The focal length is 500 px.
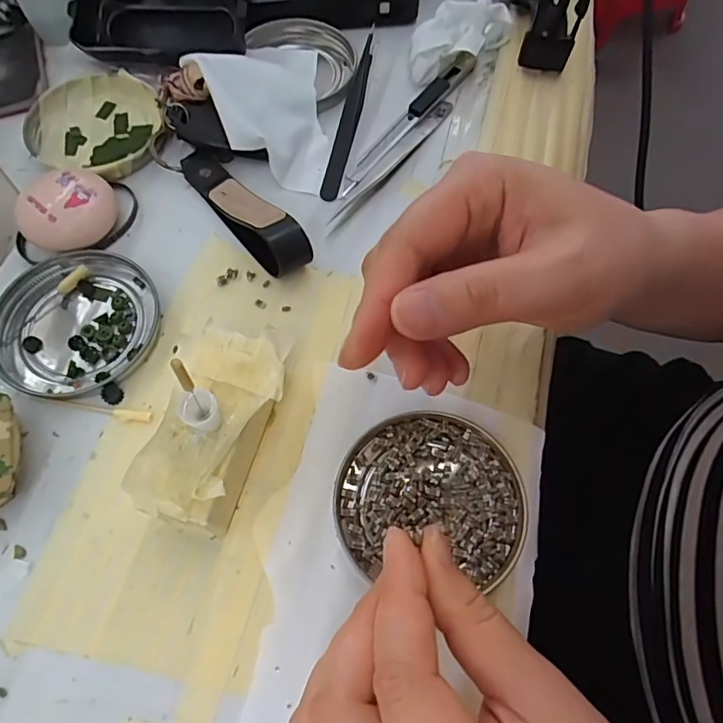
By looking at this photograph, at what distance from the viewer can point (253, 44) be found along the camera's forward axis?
0.34 metres

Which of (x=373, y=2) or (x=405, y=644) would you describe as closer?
(x=405, y=644)

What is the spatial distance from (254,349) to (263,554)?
0.285ft

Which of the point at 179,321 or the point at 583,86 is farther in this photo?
the point at 583,86

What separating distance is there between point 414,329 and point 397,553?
69 mm

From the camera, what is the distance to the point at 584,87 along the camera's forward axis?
320 millimetres

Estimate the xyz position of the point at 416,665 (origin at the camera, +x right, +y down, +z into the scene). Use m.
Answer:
(0.014, 0.078, 0.129)

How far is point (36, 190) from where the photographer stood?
0.26 metres

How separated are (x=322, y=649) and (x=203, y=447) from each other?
0.302 feet

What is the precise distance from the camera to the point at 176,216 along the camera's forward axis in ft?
0.93

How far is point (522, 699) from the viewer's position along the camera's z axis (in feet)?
0.47

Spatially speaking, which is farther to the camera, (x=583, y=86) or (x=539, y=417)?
(x=583, y=86)

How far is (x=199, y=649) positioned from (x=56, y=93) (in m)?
0.33

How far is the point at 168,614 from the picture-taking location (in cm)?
20.3

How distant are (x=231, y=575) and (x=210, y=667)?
0.03 metres

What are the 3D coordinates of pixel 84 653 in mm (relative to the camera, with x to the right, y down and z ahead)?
(-109, 115, 198)

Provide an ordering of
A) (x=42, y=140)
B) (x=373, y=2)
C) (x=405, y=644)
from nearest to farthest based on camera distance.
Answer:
(x=405, y=644), (x=42, y=140), (x=373, y=2)

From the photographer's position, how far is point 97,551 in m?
0.21

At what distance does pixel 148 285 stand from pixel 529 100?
0.25 metres

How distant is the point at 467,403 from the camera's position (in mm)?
239

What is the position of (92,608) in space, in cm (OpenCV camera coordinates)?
(-10.9, 10.0, 20.5)

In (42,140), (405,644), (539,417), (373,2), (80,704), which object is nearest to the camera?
(405,644)

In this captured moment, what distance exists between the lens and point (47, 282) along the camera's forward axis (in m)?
0.26
